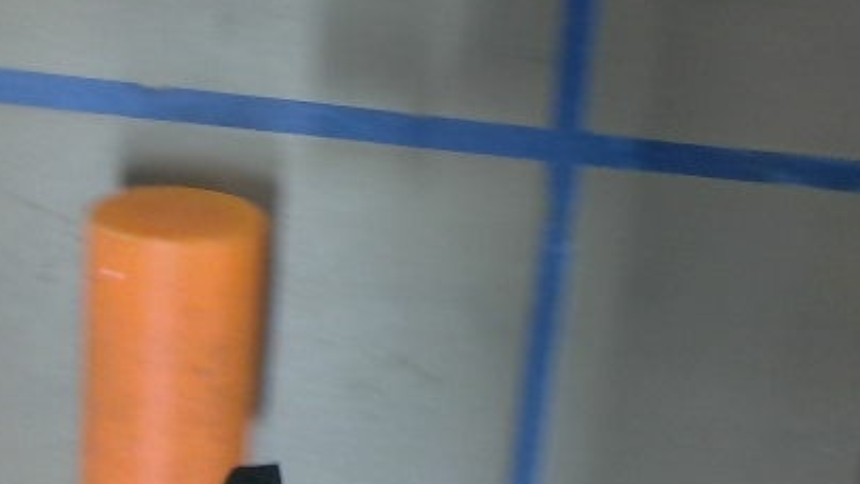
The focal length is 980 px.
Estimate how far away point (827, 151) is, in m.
0.303
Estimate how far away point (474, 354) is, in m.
0.307
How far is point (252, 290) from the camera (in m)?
0.268
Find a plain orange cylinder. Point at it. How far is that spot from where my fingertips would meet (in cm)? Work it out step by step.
Where the fingertips would meet: at (574, 482), depth ≈ 16.0 cm
Plain orange cylinder: at (176, 252), depth ≈ 24.8 cm
Ahead = object depth - fingertip depth = 24.8 - 16.0 = 8.8 cm
Right of the fingertips ≈ -9.4 cm
Down from the fingertips ≈ -2.7 cm
Distance = sqrt(ahead^2 + right^2 + down^2) = sqrt(8.8^2 + (-9.4)^2 + (-2.7)^2) = 13.2 cm
